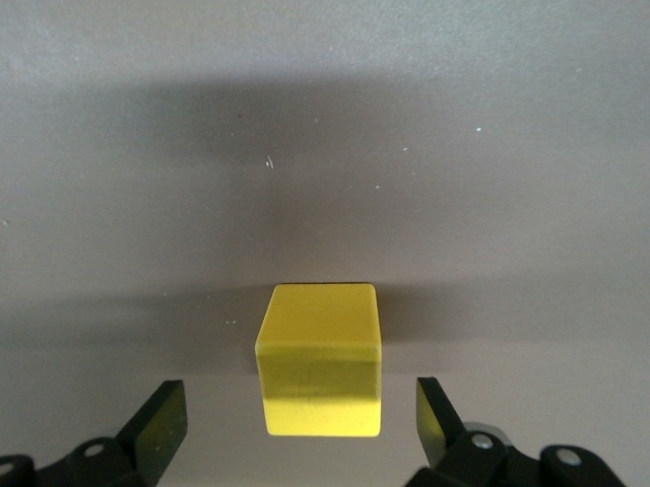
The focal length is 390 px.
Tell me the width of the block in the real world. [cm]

4.8 cm

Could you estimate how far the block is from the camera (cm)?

14.9 cm

